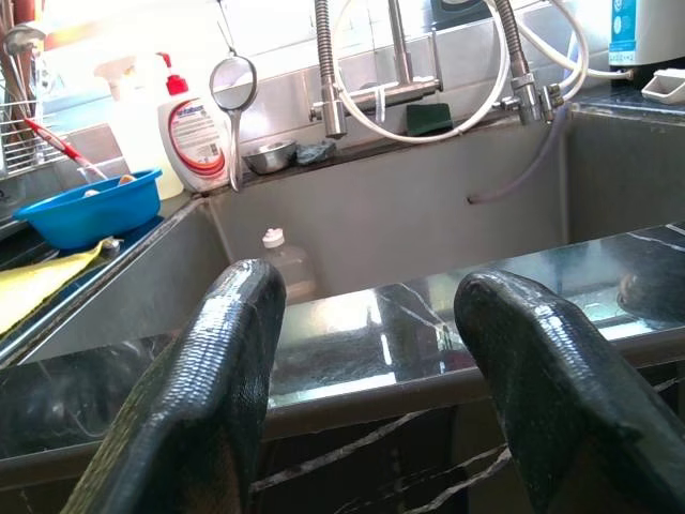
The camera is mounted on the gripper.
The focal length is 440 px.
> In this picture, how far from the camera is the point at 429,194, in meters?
Roughly 0.612m.
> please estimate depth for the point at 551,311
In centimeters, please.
7.2cm from the camera.
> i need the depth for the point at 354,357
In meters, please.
Maybe 0.172m.
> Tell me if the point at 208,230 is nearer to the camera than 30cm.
no
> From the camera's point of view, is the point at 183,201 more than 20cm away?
yes
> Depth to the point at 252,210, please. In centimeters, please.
Around 62.1cm.
